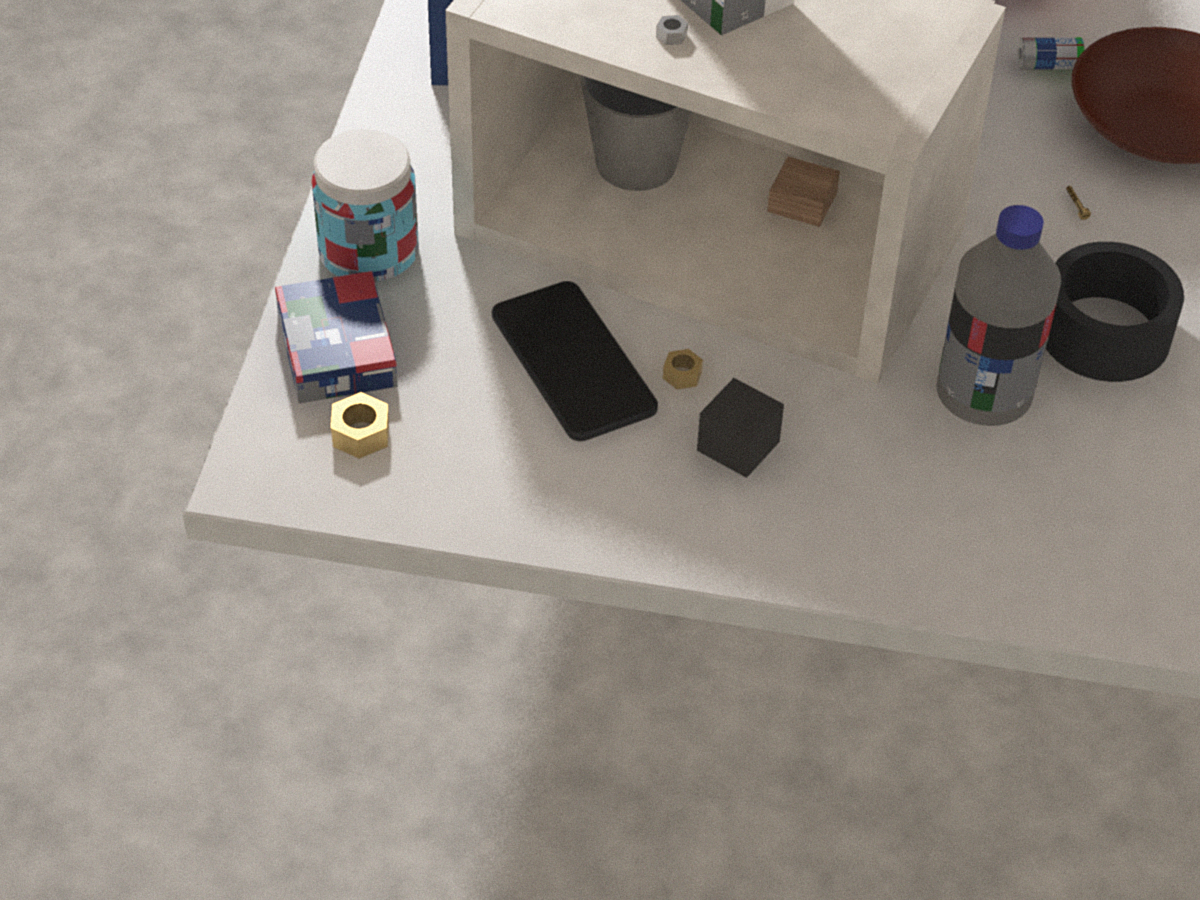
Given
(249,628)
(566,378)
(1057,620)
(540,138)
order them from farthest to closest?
(249,628) > (540,138) > (566,378) > (1057,620)

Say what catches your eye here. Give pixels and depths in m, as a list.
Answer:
- box (336, 337): 1.656 m

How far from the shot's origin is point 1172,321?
1.656 m

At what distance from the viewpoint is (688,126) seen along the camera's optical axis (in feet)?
6.005

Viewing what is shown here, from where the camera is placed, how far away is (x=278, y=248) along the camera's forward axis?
289.9 cm

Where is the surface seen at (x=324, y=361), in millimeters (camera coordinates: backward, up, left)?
(-1640, 63, 195)

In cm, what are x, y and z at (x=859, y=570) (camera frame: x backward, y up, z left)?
(-156.2, -8.1, -17.5)

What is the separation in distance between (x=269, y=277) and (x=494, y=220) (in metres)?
1.158

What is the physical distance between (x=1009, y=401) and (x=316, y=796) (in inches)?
39.93

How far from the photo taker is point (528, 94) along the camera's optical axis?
176.2 cm

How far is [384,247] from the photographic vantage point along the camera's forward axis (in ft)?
5.587

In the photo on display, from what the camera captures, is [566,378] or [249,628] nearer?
[566,378]

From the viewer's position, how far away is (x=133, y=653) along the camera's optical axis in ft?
8.152

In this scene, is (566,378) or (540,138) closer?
(566,378)

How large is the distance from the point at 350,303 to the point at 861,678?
3.251 feet

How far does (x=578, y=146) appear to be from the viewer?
181.2cm

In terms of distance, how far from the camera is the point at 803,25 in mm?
1607

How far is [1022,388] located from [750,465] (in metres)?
0.201
